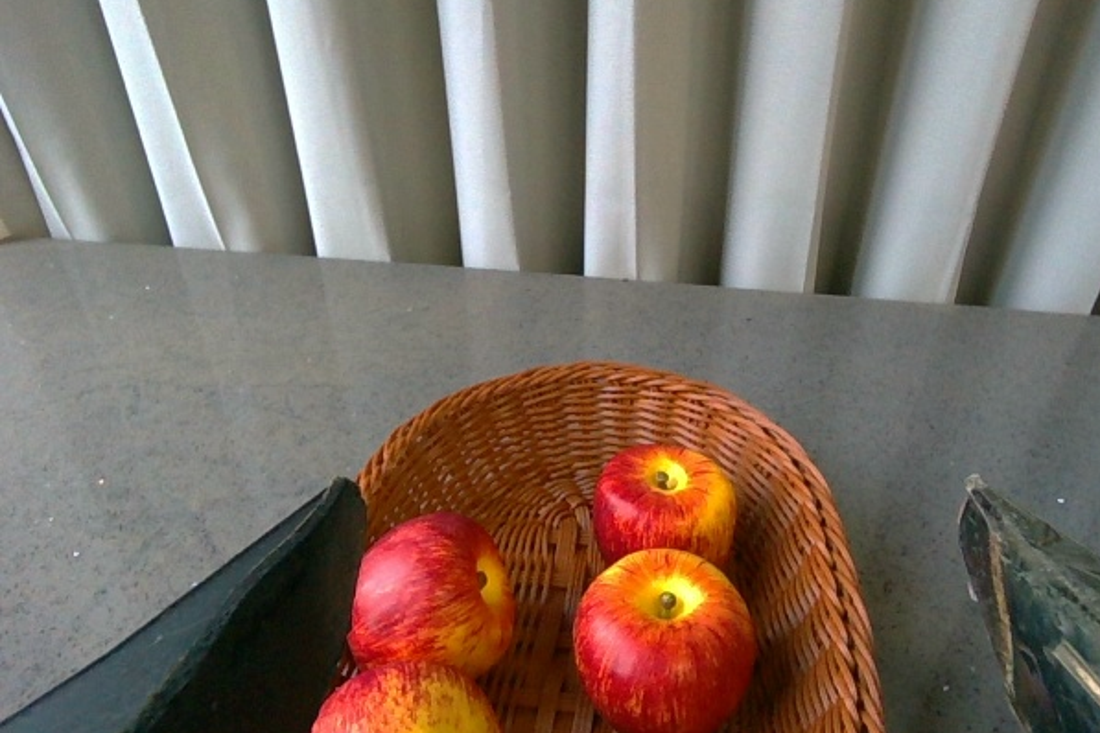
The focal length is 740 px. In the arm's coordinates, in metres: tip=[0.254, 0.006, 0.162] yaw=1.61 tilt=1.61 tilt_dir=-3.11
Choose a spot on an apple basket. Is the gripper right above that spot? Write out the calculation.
Apple basket: at (509, 452)
Where the gripper would land: below the picture
Offset right in the picture ≈ -0.047 m
Offset up in the picture ≈ 0.277 m
Picture right, in the arm's axes = (cos(yaw), sin(yaw)) = (cos(1.61), sin(1.61)) = (-0.039, 0.999)
Picture up, in the arm's axes = (-sin(yaw), cos(yaw)) = (-0.999, -0.039)
Move = offset right * picture right + offset up * picture up = -0.047 * (-0.039, 0.999) + 0.277 * (-0.999, -0.039) = (-0.275, -0.058) m
Goal = tip + move = (0.254, 0.006) + (-0.275, -0.058) = (-0.021, -0.052) m
Distance to move = sqrt((-0.275)^2 + (-0.058)^2) = 0.281 m
Lined up (within 0.02 m)? 0.281 >= 0.02, so no
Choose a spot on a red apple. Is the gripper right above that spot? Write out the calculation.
Red apple: at (666, 496)
Where the gripper would land: below the picture
Offset right in the picture ≈ 0.032 m
Offset up in the picture ≈ 0.184 m
Picture right, in the arm's axes = (cos(yaw), sin(yaw)) = (cos(1.61), sin(1.61)) = (-0.039, 0.999)
Picture up, in the arm's axes = (-sin(yaw), cos(yaw)) = (-0.999, -0.039)
Move = offset right * picture right + offset up * picture up = 0.032 * (-0.039, 0.999) + 0.184 * (-0.999, -0.039) = (-0.185, 0.025) m
Goal = tip + move = (0.254, 0.006) + (-0.185, 0.025) = (0.069, 0.031) m
Distance to move = sqrt((-0.185)^2 + 0.025^2) = 0.187 m
Lined up (within 0.02 m)? 0.187 >= 0.02, so no
